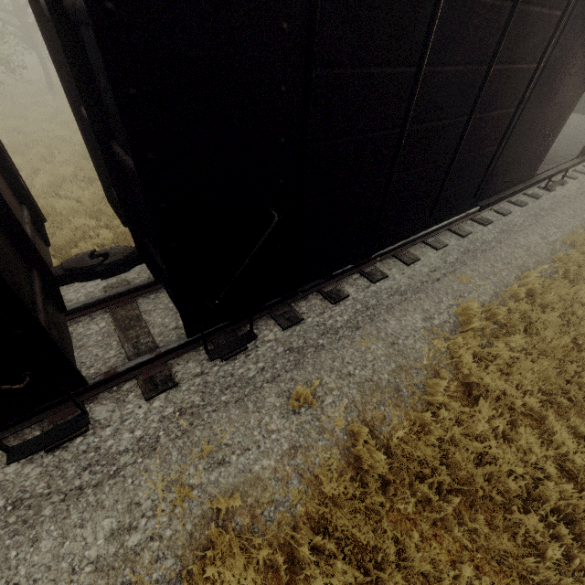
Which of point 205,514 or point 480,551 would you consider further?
point 480,551

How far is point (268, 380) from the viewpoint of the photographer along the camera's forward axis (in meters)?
4.09

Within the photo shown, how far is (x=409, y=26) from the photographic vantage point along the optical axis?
243 cm

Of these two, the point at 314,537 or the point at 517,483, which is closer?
the point at 314,537

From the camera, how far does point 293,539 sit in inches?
125

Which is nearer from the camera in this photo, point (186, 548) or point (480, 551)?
point (186, 548)

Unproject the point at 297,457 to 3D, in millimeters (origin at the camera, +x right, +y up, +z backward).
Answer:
(60, -1967, -3486)

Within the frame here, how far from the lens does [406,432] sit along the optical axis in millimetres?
4090

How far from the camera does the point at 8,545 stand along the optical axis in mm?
2725

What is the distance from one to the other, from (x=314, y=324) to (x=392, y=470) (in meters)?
2.20

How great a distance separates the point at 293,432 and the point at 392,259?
4126 mm

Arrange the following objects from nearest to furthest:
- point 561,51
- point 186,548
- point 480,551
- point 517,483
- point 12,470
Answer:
point 186,548
point 12,470
point 480,551
point 517,483
point 561,51

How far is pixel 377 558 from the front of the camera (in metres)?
2.97

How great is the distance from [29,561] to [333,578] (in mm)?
2783

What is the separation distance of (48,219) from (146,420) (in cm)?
690

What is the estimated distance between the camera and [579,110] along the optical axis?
41.7ft

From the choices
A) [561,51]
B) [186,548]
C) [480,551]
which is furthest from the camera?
[561,51]

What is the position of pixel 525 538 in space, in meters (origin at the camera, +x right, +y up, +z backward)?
(2.60, -2.76, -3.27)

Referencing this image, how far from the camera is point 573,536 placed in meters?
3.19

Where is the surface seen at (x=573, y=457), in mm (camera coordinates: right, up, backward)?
(3639, -2136, -3787)

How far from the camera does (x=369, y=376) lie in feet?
14.0

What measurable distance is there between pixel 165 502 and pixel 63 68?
461 centimetres

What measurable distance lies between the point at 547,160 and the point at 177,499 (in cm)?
1062
